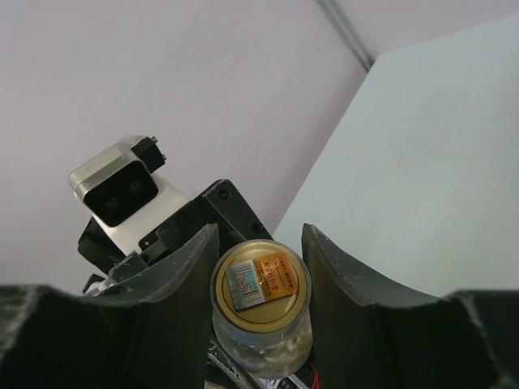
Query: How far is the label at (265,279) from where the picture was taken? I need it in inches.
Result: 5.2 in
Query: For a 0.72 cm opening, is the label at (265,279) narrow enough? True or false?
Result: false
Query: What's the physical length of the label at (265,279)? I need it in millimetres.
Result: 27 mm
